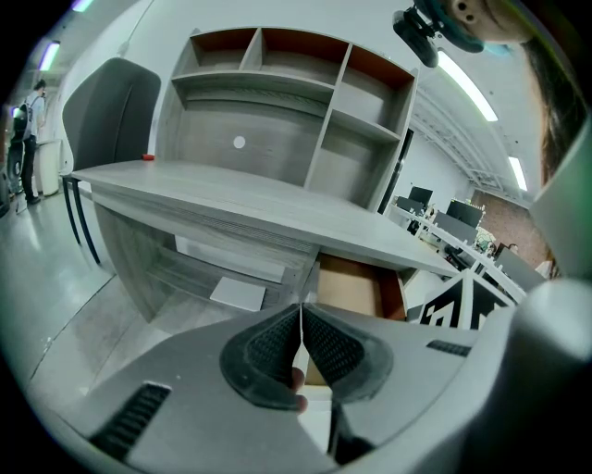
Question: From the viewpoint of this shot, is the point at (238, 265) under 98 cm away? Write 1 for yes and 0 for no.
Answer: 1

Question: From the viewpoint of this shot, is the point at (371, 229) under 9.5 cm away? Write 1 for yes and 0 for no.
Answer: 0

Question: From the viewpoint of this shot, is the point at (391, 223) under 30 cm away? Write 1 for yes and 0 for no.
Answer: 0

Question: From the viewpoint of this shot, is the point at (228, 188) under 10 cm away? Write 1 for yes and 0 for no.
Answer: 0

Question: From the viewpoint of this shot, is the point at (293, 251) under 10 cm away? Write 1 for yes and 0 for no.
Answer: 0

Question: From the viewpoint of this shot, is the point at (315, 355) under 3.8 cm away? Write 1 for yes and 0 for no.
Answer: 0

